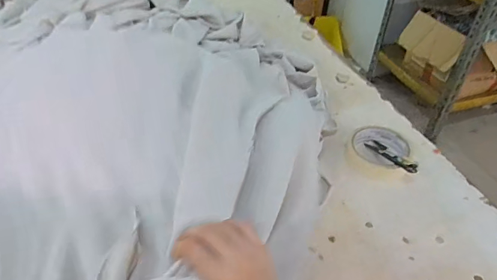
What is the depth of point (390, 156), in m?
0.570
